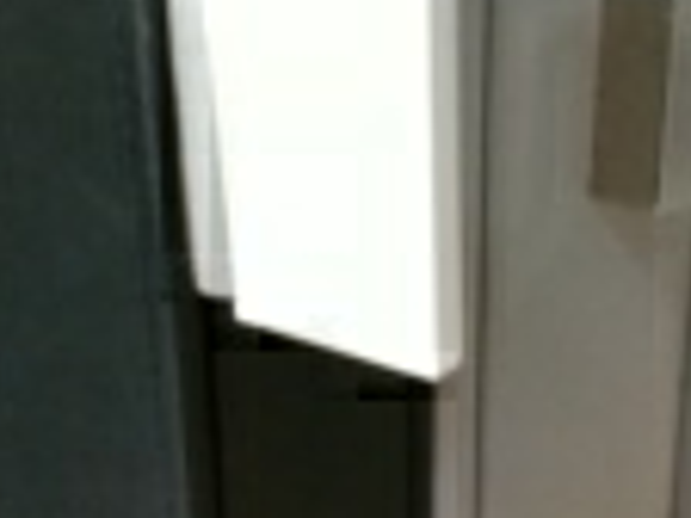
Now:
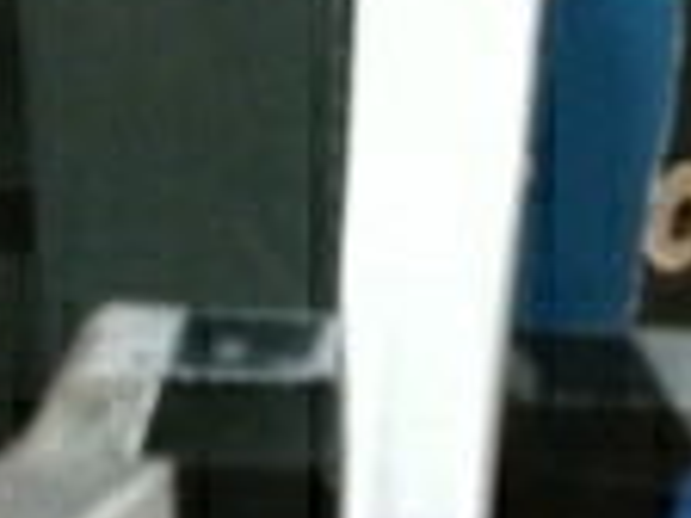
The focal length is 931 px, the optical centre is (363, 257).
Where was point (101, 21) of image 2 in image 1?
out of view
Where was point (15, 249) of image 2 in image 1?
out of view
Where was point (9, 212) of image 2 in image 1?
out of view
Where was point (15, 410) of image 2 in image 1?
out of view
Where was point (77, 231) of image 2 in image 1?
out of view
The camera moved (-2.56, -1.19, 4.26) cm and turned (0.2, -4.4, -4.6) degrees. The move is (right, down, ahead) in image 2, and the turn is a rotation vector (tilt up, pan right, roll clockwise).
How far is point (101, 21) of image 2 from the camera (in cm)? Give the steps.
Same point in image 1: out of view, so can't triangulate
Depth by eye ≈ 20.7 cm
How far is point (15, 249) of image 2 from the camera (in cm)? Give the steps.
Same point in image 1: out of view, so can't triangulate
Depth by eye ≈ 37.3 cm
